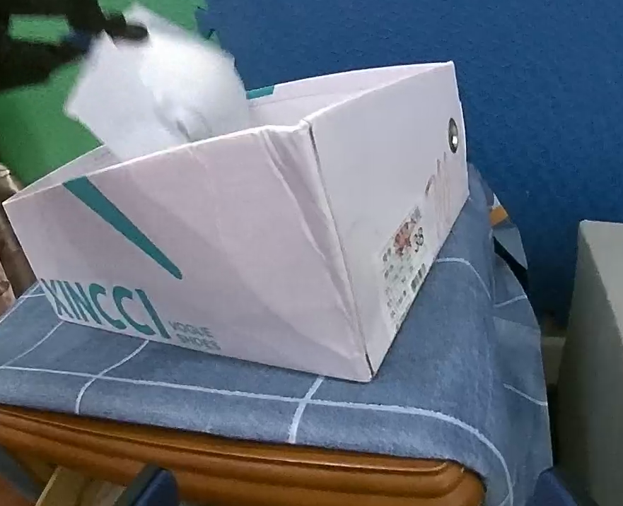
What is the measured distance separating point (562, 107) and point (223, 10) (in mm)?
422

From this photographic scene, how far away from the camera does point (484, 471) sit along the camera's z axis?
147mm

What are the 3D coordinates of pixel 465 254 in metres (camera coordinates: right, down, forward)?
(0.102, -0.001, 0.278)

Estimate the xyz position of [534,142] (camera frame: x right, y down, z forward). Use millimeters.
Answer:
(248, -138, 445)

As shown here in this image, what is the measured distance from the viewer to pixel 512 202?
0.492 metres

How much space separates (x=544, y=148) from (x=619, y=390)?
1.064 ft

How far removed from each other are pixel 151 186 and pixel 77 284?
0.468 ft

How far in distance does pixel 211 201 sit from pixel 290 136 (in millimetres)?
47

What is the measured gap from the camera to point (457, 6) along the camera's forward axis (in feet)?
1.312

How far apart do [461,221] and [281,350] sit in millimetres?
191

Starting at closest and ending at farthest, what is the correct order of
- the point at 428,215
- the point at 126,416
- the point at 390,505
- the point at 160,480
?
the point at 160,480, the point at 390,505, the point at 126,416, the point at 428,215

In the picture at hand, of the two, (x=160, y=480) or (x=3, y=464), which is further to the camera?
(x=3, y=464)

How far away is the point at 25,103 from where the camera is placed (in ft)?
2.297

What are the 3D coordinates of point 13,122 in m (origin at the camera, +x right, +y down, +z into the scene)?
(-0.626, -0.307, 0.737)

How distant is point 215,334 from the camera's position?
220 mm

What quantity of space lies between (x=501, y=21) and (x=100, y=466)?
0.520m

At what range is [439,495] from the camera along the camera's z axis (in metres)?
0.141

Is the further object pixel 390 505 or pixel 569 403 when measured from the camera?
pixel 569 403

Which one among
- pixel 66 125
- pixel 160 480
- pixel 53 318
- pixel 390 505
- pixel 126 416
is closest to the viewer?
pixel 160 480

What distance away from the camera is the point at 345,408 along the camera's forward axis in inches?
6.66

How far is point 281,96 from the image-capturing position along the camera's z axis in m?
0.388

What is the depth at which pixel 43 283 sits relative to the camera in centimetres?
31.9

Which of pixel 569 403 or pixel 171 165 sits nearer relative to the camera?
pixel 171 165
